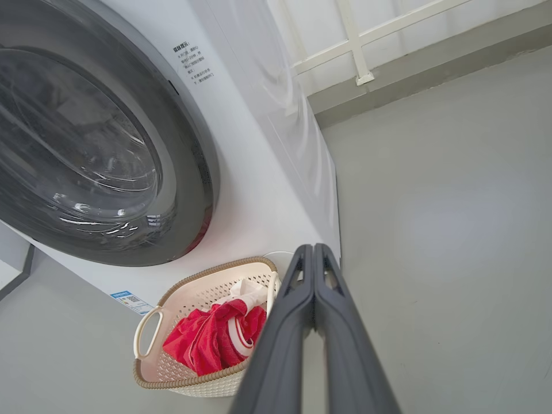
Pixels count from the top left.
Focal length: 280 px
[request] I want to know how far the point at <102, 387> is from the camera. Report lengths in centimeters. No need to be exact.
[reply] 76 centimeters
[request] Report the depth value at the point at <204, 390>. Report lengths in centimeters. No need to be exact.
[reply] 48 centimeters
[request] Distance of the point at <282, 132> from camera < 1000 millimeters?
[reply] yes
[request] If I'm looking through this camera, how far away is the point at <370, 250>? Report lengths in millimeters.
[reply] 661 millimeters
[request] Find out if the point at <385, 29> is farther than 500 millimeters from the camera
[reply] yes
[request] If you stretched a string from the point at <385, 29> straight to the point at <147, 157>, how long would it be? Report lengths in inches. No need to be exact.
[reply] 44 inches
